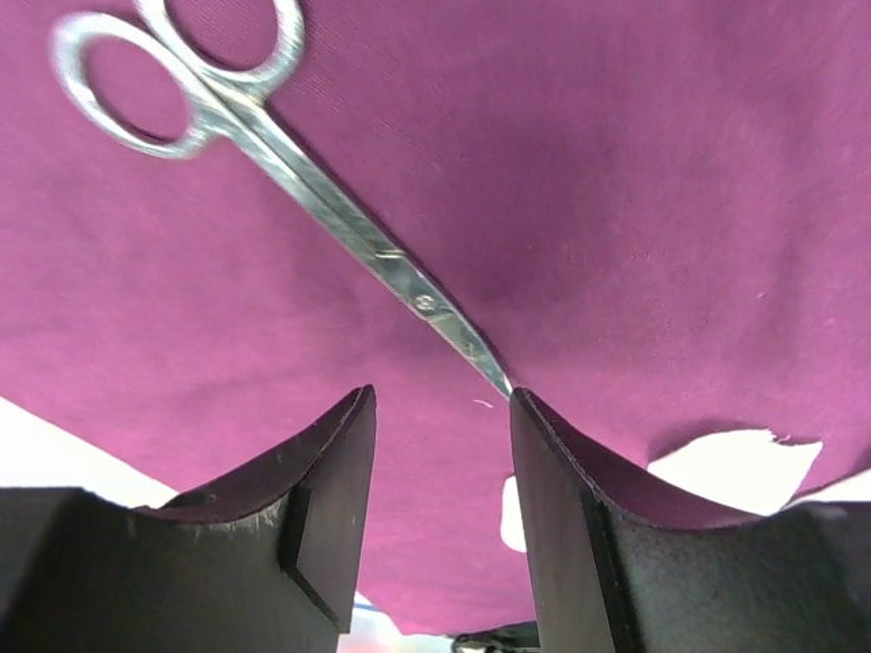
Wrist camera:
the cloth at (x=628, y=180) less than 4.6cm from the end effector fingertips
Answer yes or no.

no

Tell the distance of the fingers tips to the scissors. In cm, please. Digits only.

8.9

